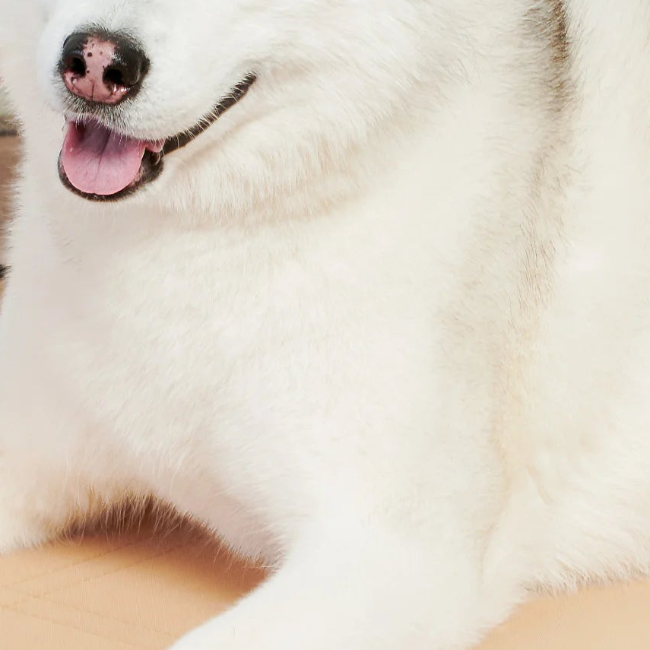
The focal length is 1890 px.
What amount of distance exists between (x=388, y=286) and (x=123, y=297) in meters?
0.23

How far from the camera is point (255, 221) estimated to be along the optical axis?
5.19ft

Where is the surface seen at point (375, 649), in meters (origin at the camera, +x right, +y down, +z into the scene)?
(0.04, 0.26, 1.52)

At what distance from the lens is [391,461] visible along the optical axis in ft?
5.15

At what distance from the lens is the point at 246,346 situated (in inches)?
62.5

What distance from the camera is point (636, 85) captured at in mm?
1766

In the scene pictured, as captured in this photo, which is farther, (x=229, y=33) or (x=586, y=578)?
(x=586, y=578)

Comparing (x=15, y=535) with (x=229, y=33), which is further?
(x=15, y=535)

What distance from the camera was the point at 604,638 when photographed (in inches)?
64.8

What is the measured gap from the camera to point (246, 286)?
1.59m

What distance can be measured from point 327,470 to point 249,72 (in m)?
0.34

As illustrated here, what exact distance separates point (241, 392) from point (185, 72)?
0.31 m

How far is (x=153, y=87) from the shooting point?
140 cm

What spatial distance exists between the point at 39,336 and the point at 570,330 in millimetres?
477

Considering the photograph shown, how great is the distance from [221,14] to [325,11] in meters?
0.10

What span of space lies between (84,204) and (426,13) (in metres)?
0.34

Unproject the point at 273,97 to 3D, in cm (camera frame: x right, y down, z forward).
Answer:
(-4, -18, 151)

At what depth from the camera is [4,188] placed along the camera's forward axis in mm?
3079

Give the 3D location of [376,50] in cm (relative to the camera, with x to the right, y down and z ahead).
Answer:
(4, -22, 151)

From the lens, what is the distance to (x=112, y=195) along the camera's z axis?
148 cm
